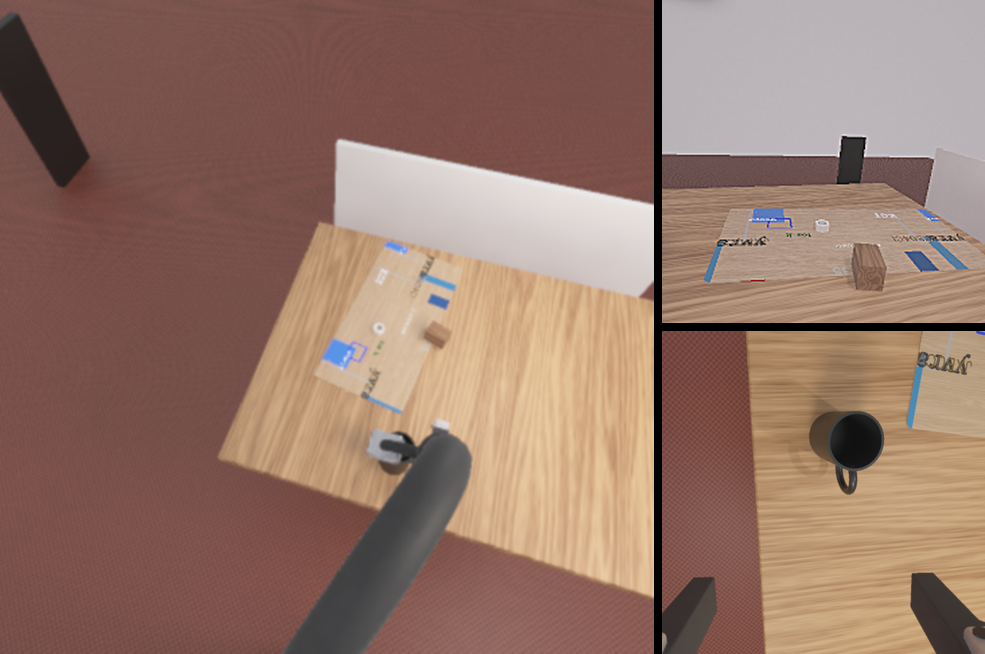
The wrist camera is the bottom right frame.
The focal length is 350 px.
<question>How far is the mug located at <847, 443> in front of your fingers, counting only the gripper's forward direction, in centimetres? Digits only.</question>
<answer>36.6</answer>
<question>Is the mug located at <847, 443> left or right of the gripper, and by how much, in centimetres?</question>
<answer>right: 5.2</answer>
